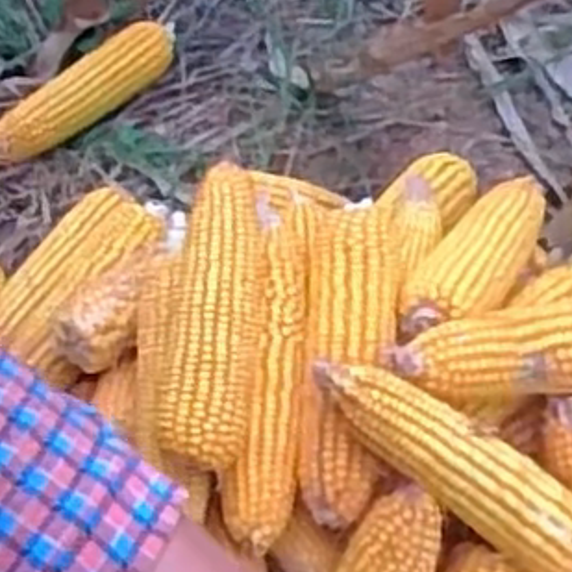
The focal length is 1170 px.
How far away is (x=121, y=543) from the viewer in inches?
13.70

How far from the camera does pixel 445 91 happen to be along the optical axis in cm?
114.7

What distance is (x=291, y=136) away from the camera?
1085mm

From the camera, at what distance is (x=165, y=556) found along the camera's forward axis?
350 mm

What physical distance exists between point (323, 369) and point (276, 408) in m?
0.07

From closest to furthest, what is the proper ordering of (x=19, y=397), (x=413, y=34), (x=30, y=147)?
1. (x=19, y=397)
2. (x=413, y=34)
3. (x=30, y=147)

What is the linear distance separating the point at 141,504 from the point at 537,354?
419 mm

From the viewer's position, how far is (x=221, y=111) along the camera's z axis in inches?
44.01

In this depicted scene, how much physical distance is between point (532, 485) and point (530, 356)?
3.02 inches

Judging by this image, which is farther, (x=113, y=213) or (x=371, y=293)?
(x=113, y=213)

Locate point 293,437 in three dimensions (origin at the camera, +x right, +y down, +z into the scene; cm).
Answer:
(0.4, 9.4, 74.2)

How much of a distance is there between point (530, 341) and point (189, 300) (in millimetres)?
209

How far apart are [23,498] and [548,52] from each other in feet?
3.06

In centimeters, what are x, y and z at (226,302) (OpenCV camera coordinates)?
(-3.7, 1.0, 73.5)

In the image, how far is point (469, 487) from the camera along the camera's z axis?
711 millimetres

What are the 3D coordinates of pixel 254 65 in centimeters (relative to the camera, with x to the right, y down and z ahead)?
(-3.1, -21.9, 115.0)

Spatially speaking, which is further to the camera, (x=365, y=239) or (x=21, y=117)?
(x=21, y=117)

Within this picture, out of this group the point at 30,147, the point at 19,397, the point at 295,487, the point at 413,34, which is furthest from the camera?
the point at 30,147

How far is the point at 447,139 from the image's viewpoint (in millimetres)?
1100

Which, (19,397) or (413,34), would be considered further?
(413,34)

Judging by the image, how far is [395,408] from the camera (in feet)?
2.30

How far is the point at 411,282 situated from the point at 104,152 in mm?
402

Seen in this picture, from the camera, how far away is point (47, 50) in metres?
1.14
